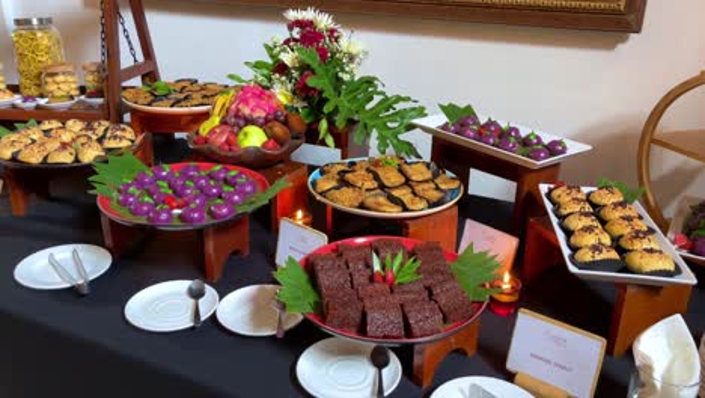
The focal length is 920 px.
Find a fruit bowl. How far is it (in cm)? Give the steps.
Pixel: (246, 153)
Opposite edges: (189, 146), (296, 150)
Size in pixels = sqrt((296 - 189)**2 + (150 - 146)**2) = 107 px
Actual size ~ 22.8 cm
Distance from the camera = focal length * actual size / size in pixels = 920 * 22.8 / 107 = 196.0 cm
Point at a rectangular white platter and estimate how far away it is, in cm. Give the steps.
Pixel: (497, 153)
Opposite edges: (412, 122), (589, 150)
Size in pixels = sqrt((589 - 412)**2 + (150 - 122)**2) = 179 px
Actual size ~ 40.6 cm
Distance from the camera = focal length * actual size / size in pixels = 920 * 40.6 / 179 = 208.7 cm
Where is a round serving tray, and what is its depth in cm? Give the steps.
Pixel: (389, 341)
Opposite edges: (299, 263), (472, 323)
Size in pixels = sqrt((472 - 299)**2 + (323 - 263)**2) = 183 px
Actual size ~ 30.5 cm
Distance from the camera = focal length * actual size / size in pixels = 920 * 30.5 / 183 = 153.3 cm
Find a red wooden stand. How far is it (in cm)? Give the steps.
Pixel: (628, 296)
Opposite edges: (526, 243), (662, 318)
Size in pixels = sqrt((662 - 526)**2 + (318 - 243)**2) = 155 px
Actual size ~ 27.2 cm
Distance from the camera = focal length * actual size / size in pixels = 920 * 27.2 / 155 = 161.4 cm
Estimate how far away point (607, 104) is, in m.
2.44
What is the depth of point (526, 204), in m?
1.92
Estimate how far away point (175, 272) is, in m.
1.84
